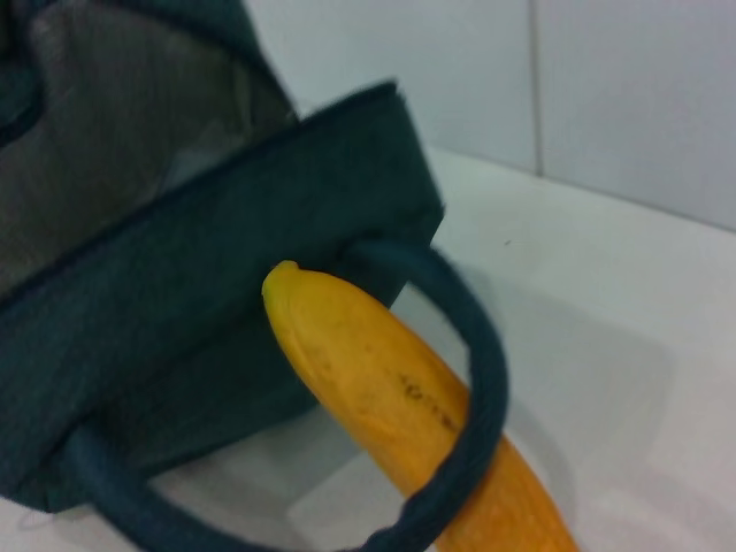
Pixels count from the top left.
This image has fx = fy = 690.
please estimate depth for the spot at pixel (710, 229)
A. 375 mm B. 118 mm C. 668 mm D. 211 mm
A

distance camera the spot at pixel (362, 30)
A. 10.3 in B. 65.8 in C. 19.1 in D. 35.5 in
C

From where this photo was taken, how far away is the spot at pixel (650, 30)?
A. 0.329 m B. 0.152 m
A

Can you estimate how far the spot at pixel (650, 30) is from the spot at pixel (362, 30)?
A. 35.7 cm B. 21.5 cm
B

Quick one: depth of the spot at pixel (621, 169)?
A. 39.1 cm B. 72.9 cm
A

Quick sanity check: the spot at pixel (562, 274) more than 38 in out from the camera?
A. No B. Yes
A

